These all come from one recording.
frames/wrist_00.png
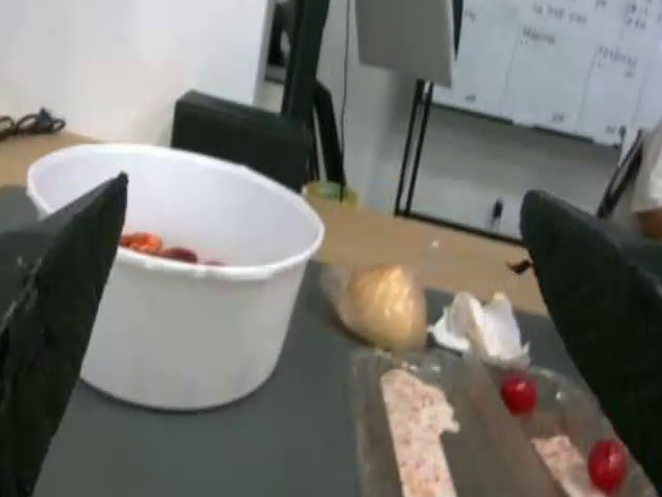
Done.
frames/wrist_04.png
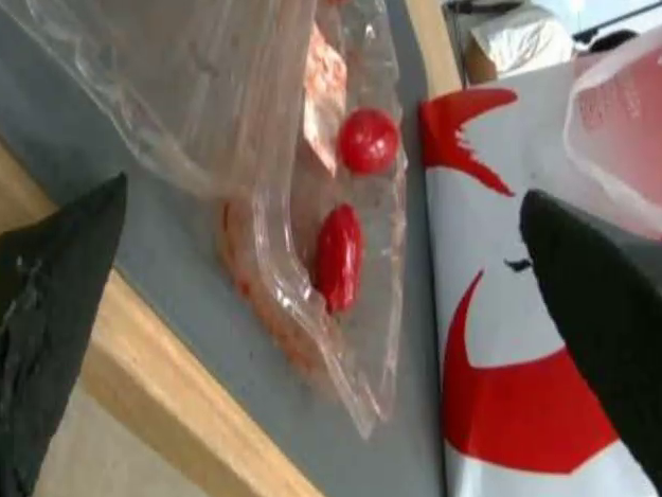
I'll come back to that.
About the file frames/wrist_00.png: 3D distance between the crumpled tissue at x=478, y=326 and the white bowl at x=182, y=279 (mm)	338
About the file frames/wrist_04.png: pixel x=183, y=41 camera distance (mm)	154
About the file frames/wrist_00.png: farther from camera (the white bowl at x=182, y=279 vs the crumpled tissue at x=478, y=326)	crumpled tissue
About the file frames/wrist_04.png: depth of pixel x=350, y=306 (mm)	204
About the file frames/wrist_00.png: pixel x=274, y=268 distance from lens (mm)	327
